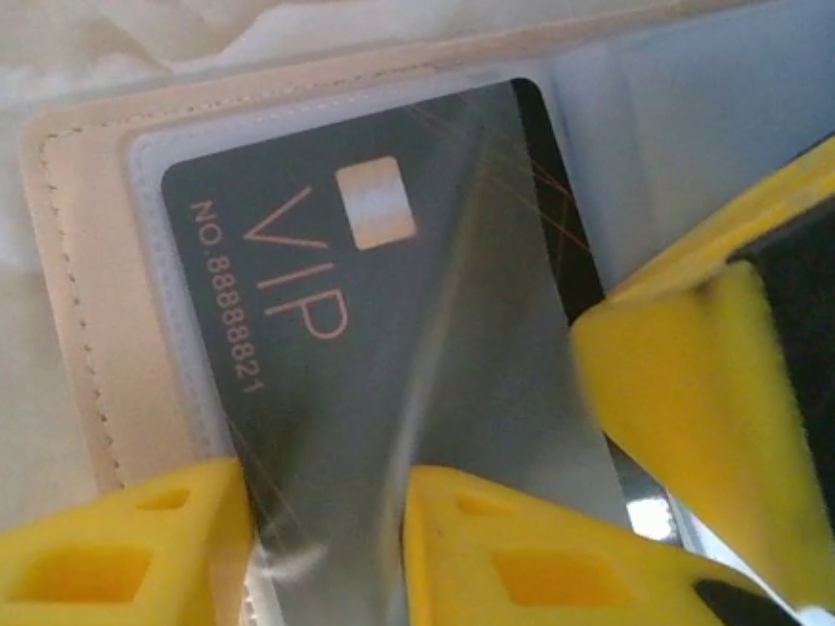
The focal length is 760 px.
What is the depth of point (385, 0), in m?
0.117
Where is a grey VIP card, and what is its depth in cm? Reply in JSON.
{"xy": [389, 268], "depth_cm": 10.6}
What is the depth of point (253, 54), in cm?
11.2
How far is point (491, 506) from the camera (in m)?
0.080
